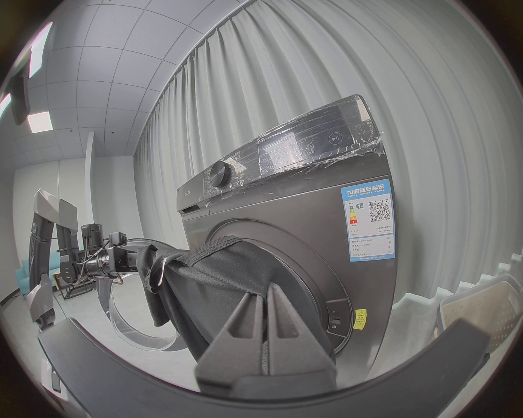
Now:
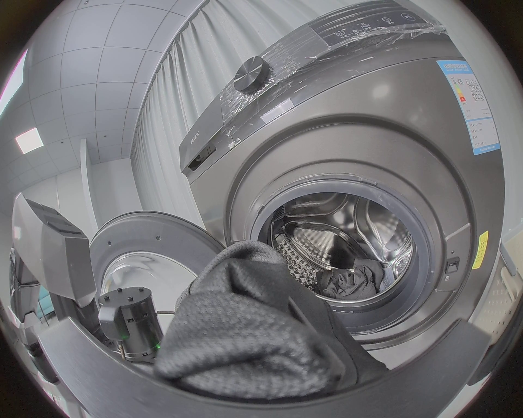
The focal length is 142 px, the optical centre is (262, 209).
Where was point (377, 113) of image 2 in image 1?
[280, 225]
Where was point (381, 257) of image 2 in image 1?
hidden
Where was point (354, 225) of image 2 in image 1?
hidden
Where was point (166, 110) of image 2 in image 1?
[173, 125]
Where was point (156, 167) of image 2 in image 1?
[157, 174]
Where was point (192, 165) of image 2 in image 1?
[184, 210]
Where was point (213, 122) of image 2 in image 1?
[198, 191]
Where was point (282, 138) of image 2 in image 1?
[234, 220]
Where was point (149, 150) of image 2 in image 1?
[152, 157]
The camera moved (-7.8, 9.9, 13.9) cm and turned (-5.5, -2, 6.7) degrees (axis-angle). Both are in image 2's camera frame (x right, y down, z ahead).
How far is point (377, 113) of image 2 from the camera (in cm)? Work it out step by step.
In image 1: (280, 225)
Lens distortion: too large to triangulate
Depth by eye ≈ 10.4 cm
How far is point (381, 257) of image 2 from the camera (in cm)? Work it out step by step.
In image 1: hidden, so can't triangulate
Depth by eye ≈ 37.8 cm
